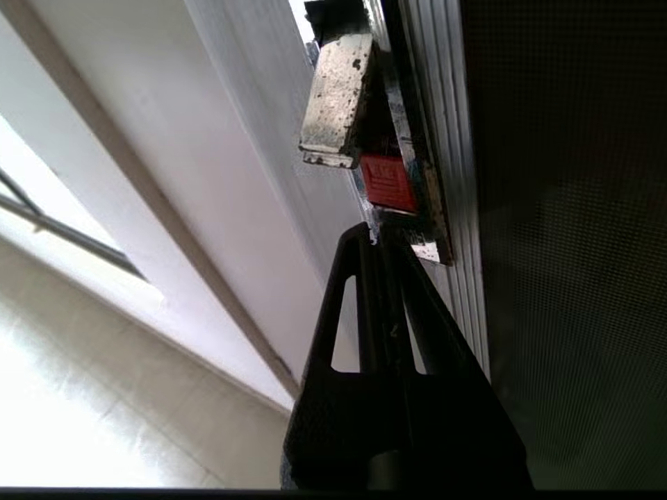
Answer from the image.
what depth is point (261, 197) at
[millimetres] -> Depth: 644 mm.
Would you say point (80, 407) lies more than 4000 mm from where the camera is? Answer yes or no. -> no
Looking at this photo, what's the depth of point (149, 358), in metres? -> The camera is 2.011 m from point (149, 358).
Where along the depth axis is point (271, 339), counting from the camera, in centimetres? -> About 115.8 cm from the camera.
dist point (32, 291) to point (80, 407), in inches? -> It comes to 41.6 in.
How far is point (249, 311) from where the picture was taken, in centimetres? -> It's roughly 109.9 cm from the lens.
